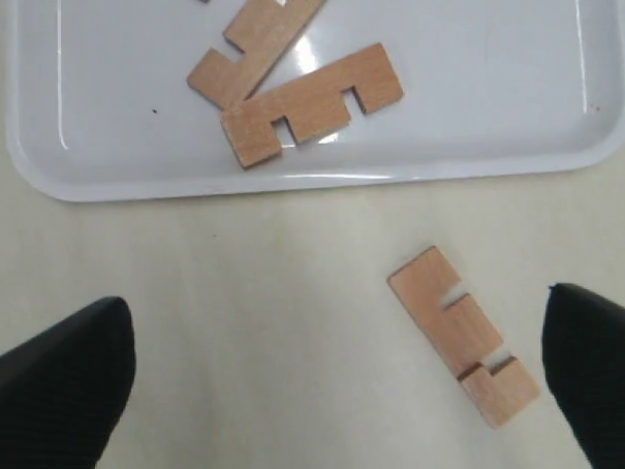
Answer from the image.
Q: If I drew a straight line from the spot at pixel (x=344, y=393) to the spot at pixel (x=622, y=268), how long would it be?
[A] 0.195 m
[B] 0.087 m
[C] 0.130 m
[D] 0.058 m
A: [C]
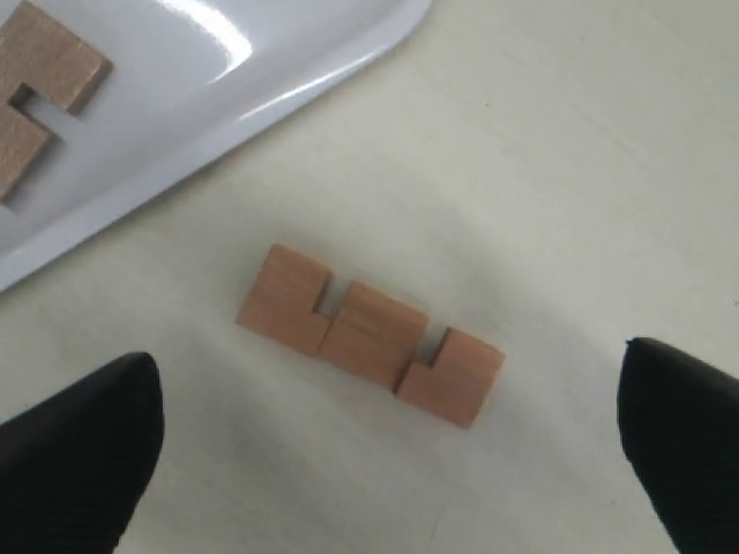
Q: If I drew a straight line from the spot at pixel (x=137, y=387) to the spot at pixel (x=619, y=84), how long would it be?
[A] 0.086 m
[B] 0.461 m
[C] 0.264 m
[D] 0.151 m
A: [D]
